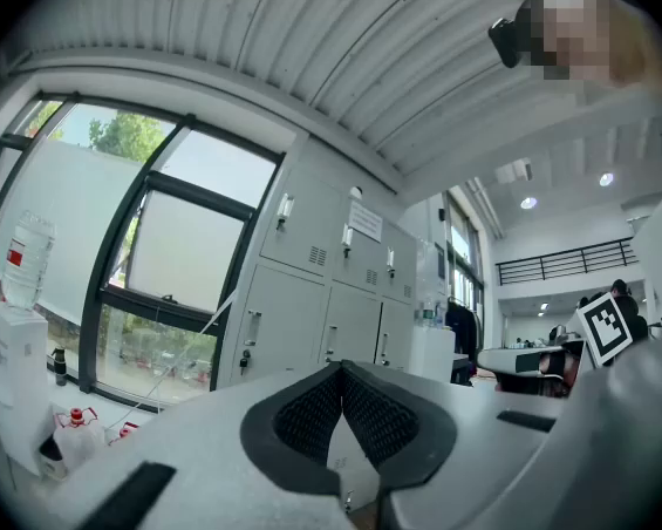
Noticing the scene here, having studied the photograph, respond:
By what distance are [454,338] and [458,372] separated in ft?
2.848

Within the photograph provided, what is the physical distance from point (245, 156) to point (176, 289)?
1.219m

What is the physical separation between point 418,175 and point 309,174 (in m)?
1.489

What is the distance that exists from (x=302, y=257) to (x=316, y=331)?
0.275 meters

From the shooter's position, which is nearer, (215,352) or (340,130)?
(215,352)

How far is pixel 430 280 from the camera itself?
1.240 meters

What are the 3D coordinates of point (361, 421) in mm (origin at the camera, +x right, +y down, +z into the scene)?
(16, 85, 76)

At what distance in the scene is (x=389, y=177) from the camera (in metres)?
1.679

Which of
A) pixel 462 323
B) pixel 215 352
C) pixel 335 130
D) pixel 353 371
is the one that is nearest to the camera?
pixel 353 371

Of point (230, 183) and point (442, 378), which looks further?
point (230, 183)

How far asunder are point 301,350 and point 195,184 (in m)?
1.324

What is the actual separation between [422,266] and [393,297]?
1.616ft

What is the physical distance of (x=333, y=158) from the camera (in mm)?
1442

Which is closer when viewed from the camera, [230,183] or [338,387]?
[338,387]

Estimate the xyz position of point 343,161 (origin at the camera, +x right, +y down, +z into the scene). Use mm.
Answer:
(116, -956, 1508)

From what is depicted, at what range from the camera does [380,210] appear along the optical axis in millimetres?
1655

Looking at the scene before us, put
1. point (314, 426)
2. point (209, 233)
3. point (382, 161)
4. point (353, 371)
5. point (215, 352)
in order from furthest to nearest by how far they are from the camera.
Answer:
point (382, 161) → point (209, 233) → point (215, 352) → point (353, 371) → point (314, 426)

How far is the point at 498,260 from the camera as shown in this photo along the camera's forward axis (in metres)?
4.725

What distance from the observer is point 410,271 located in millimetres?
995

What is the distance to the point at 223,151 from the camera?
126.2 cm

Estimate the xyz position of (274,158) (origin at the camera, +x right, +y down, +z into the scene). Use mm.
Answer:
(-514, -976, 1464)

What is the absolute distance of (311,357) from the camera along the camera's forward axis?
1.915 feet

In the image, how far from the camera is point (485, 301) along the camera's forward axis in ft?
13.571
